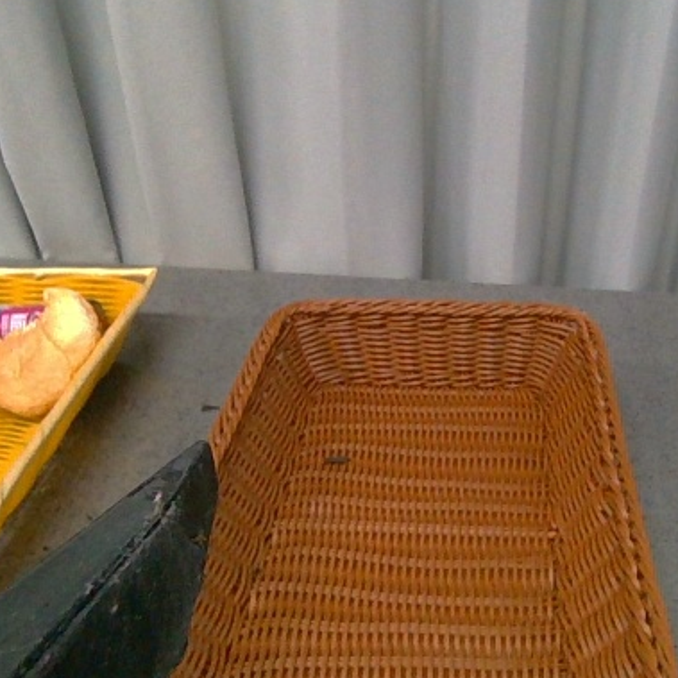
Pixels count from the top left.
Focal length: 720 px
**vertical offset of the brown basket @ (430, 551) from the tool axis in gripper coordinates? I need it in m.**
down 0.259 meters

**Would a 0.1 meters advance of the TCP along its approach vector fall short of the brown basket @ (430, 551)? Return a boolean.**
true

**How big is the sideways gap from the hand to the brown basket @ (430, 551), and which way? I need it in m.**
left 0.013 meters

